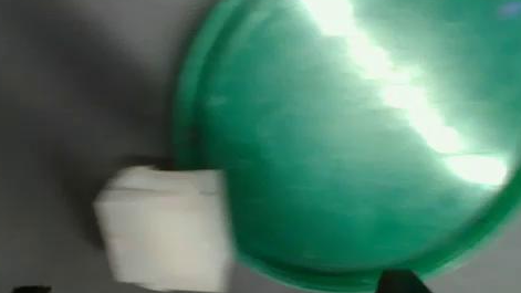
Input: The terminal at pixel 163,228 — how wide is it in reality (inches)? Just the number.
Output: 1.2
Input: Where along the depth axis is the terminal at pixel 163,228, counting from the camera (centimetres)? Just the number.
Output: 14.3
